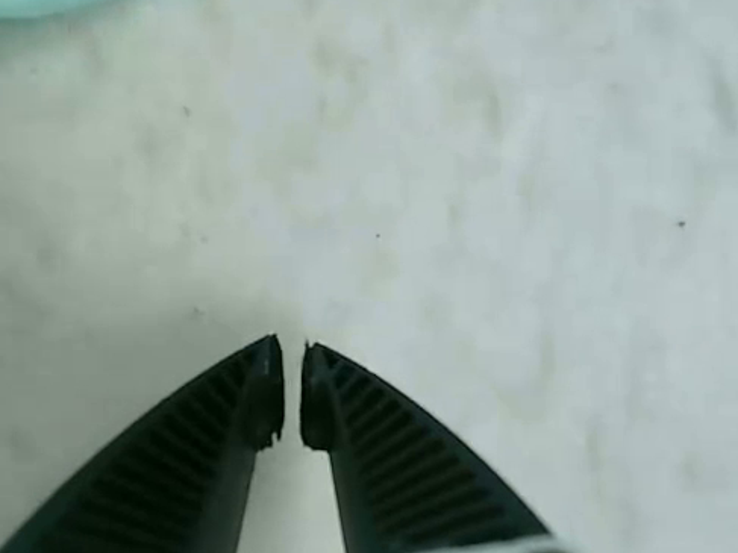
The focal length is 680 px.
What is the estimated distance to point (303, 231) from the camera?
14.5cm

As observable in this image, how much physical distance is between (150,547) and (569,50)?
0.131 metres

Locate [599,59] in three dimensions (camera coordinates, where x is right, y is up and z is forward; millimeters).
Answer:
(51, 48, 155)

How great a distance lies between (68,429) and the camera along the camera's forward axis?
0.136 metres

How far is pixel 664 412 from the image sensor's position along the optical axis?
15.0 cm

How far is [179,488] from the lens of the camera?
93 millimetres

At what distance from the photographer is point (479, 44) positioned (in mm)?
153

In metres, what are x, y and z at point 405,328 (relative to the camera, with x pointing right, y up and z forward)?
(0.008, -0.011, 0.146)

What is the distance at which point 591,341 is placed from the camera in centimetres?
15.0

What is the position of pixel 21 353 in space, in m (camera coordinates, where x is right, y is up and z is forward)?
(-0.071, -0.016, 0.138)

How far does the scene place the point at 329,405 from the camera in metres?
0.115

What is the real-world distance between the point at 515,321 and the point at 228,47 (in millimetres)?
86

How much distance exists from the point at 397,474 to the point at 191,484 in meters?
0.029

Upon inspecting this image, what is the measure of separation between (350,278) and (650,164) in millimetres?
71

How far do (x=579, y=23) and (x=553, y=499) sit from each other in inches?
4.10

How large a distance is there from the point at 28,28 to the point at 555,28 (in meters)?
0.115

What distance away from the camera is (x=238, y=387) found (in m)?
0.118

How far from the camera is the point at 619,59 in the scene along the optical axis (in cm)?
15.6
